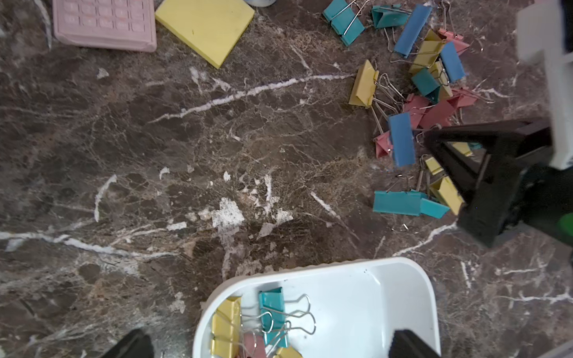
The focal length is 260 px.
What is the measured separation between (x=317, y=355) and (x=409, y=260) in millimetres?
140

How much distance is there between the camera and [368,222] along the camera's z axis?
0.34m

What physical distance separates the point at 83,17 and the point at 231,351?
308 millimetres

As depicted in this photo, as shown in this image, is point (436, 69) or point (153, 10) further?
point (436, 69)

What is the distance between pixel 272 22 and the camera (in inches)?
12.65

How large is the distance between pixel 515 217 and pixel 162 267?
28.3 cm

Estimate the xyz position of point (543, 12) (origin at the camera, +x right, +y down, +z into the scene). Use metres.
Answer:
(0.142, -0.086, 0.161)

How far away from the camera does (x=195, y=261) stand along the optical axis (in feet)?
0.82

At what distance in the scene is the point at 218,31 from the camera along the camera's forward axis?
28.4 centimetres

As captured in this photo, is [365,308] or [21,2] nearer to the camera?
[21,2]

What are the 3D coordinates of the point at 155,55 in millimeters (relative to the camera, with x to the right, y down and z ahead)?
(-132, -115, 263)

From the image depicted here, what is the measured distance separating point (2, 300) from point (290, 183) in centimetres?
27.0

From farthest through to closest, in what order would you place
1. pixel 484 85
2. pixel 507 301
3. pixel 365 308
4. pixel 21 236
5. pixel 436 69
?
pixel 484 85 → pixel 507 301 → pixel 436 69 → pixel 365 308 → pixel 21 236

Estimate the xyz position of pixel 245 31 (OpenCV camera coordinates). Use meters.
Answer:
(-0.048, -0.155, 0.306)

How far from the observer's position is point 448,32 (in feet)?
1.42

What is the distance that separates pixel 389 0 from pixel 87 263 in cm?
48.4

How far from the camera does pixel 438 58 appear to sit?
410 mm

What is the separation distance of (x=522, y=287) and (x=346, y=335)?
13.45 inches

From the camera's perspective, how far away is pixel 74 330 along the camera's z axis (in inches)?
8.10

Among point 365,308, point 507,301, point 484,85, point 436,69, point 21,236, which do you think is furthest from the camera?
point 484,85

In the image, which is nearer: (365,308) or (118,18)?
(118,18)

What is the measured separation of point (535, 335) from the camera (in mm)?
441

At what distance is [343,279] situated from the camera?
1.017ft
